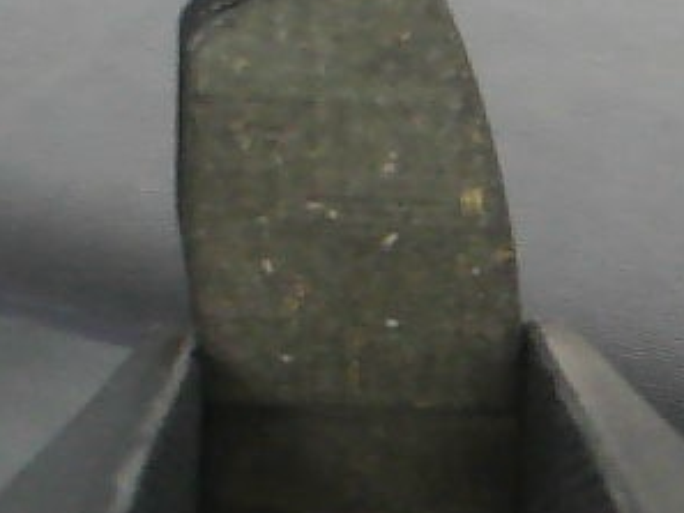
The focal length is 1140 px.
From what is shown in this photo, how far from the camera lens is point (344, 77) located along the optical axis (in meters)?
0.123

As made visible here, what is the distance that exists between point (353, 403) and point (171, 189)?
1.511 ft

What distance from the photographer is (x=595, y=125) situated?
2.054 feet

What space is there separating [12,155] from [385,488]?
505mm

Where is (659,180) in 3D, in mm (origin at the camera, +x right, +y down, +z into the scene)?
(165, -39, 588)

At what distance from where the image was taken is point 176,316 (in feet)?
1.757

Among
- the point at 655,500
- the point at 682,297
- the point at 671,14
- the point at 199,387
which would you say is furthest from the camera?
the point at 671,14

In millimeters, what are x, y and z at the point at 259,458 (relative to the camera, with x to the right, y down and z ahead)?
(-9, 21, 123)

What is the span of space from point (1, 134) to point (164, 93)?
0.300 ft

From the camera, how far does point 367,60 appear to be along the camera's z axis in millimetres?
122

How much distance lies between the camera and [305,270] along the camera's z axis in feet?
0.394

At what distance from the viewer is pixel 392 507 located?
0.409 feet

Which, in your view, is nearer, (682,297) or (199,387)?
(199,387)

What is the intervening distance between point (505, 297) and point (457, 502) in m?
0.022

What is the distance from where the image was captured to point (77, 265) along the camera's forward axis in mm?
555

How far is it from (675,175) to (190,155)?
50.8 cm

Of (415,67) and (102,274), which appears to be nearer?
(415,67)

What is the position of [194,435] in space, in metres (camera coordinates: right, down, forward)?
(-0.015, 0.018, 0.117)

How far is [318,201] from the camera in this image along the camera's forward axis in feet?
0.394

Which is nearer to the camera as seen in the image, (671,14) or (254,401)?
(254,401)

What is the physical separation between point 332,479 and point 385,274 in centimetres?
2.2

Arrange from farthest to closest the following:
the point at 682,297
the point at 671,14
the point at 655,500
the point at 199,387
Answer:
the point at 671,14 → the point at 682,297 → the point at 199,387 → the point at 655,500

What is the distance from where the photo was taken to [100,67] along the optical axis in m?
0.654
